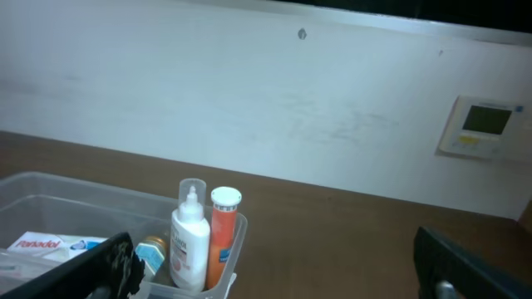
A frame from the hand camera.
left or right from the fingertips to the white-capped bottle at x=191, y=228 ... left
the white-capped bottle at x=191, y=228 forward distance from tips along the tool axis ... 17 cm
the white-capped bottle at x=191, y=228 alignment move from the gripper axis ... left: 8 cm / down: 14 cm
